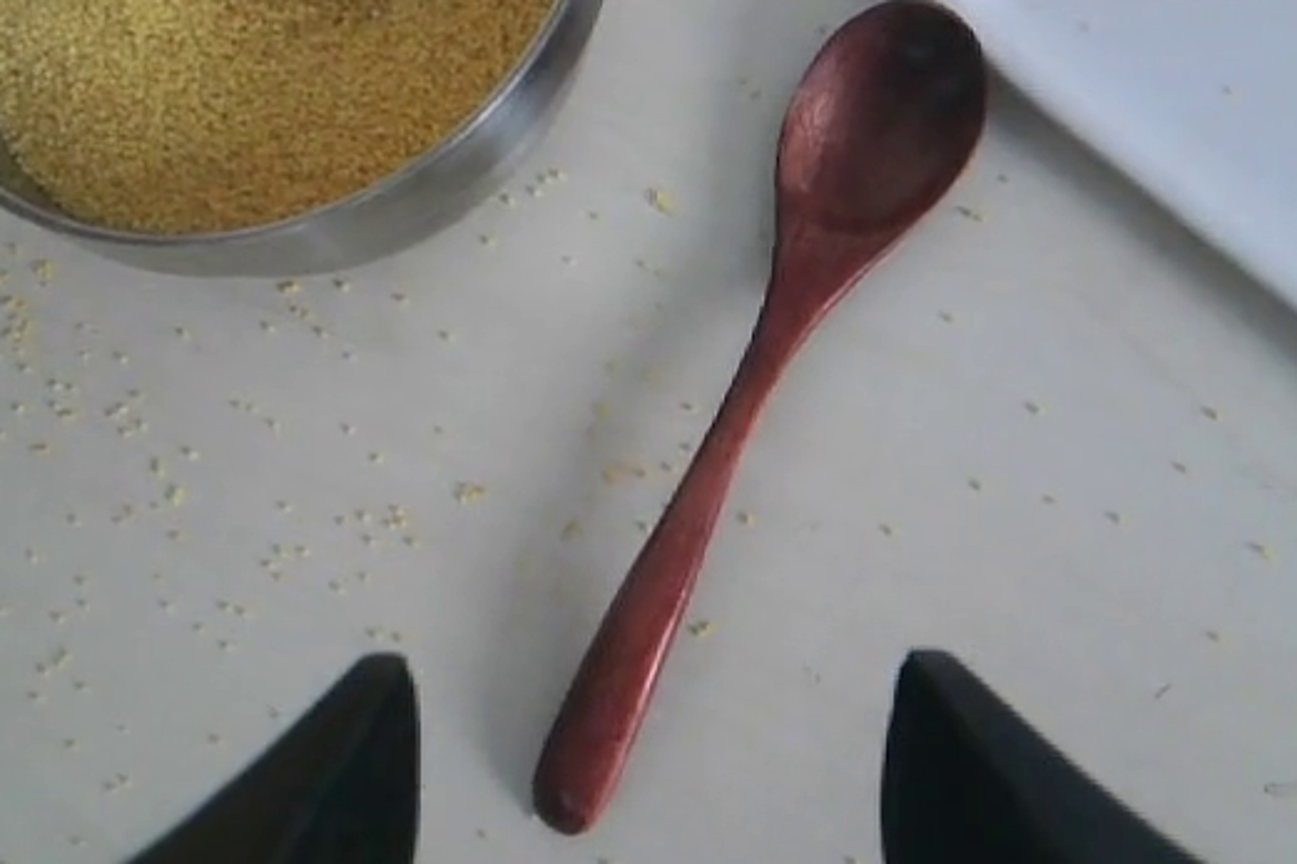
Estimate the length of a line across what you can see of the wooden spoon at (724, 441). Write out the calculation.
Actual span: about 18.1 cm
Endpoints: (539, 812), (941, 8)
Span in pixels = sqrt((941 - 539)^2 + (812 - 8)^2) = 899 px
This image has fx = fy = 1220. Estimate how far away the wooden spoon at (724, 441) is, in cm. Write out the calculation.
Distance = focal length * actual span / span in pixels = 1220 * 18.1 / 899 = 24.6 cm
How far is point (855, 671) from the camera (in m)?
0.24
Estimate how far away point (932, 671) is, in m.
0.11
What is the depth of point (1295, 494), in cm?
24.0
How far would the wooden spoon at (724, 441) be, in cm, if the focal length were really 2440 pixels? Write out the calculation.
Distance = focal length * actual span / span in pixels = 2440 * 18.1 / 899 = 49.1 cm
